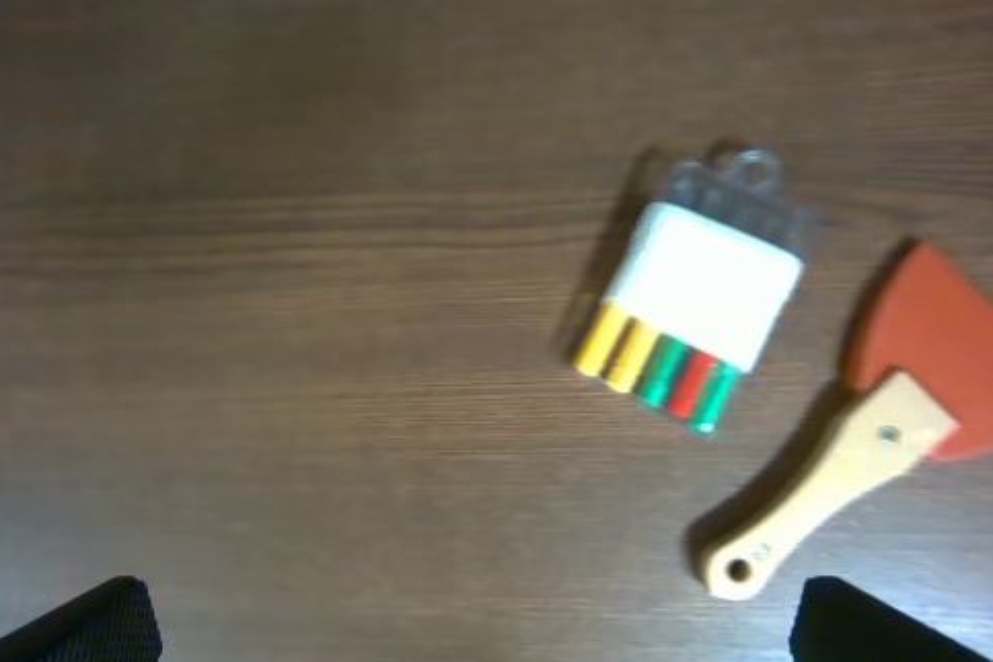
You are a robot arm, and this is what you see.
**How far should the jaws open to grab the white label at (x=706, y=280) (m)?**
~0.070 metres

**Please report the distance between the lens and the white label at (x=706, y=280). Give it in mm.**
~297 millimetres

